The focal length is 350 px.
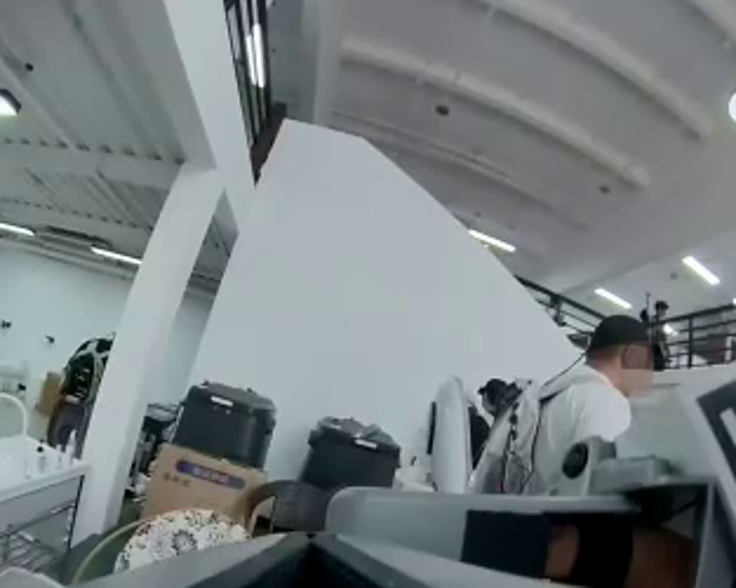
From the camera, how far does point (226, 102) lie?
5.961 ft

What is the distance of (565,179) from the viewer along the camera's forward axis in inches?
238.14

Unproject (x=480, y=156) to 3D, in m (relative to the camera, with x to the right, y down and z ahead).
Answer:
(1.972, -2.398, 6.193)

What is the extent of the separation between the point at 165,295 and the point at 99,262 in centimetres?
391.4

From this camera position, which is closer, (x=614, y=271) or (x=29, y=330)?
(x=29, y=330)

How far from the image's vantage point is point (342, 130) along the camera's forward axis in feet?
20.703

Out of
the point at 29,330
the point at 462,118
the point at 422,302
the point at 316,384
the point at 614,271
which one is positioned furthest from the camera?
the point at 614,271

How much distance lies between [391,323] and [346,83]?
4.370 meters

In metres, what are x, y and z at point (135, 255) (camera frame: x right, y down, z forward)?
(-3.121, -0.644, 4.238)

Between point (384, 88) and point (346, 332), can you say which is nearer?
point (346, 332)

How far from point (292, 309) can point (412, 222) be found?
4.324 ft

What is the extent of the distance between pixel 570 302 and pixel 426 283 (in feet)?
11.074

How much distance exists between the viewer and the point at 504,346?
3.090 meters

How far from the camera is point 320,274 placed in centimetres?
283.6

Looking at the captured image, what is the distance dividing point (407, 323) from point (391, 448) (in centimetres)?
117.5

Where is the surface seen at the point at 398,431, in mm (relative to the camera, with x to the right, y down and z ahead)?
(260, 1051, 2623)

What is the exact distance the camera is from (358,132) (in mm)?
6276

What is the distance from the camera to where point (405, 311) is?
2.926 meters

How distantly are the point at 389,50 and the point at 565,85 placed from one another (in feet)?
8.055

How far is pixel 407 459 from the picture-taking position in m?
2.573

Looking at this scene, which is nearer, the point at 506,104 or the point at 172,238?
the point at 172,238

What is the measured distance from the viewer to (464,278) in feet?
10.387

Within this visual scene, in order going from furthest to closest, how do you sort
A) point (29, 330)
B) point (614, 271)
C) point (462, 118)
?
1. point (614, 271)
2. point (462, 118)
3. point (29, 330)
